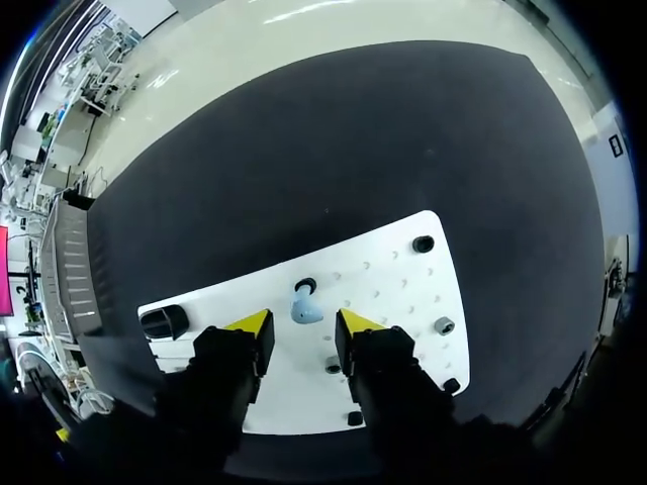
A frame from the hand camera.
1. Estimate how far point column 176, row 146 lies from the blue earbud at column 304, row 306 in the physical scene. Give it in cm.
21.0 cm
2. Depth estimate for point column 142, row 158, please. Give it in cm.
19.5 cm
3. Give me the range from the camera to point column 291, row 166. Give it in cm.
15.6 cm
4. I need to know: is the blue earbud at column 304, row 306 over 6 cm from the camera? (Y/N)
Y
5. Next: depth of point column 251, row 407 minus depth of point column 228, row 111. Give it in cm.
-3.4 cm
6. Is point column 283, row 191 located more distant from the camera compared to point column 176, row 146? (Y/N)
N
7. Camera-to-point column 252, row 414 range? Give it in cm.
14.0 cm
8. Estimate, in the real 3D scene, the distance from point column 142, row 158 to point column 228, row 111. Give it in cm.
13.9 cm
